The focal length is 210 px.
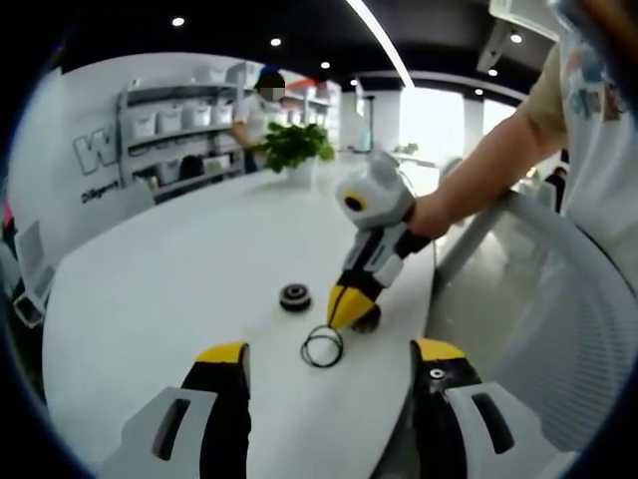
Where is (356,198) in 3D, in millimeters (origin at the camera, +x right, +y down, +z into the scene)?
(32, -52, 222)

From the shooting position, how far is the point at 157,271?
337mm

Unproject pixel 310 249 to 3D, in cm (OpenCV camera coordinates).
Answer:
(-3.1, 0.7, 41.3)

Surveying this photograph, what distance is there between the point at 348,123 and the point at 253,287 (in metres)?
5.326

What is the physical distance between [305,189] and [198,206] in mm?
451

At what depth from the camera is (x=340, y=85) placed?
416.0cm

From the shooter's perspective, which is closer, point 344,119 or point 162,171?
point 162,171

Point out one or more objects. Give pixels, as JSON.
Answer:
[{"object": "rings", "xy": [321, 345]}]

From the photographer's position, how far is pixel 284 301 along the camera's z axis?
263mm

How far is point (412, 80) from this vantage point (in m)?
3.699

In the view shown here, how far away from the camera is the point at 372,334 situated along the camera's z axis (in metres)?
0.235

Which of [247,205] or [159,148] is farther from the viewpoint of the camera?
[159,148]

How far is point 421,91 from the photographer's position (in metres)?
3.746

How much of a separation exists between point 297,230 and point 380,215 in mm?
307

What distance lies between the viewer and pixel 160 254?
15.66 inches

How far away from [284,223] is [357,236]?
1.008 ft

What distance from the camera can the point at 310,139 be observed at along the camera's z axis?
0.803 m

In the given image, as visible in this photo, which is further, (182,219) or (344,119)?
(344,119)
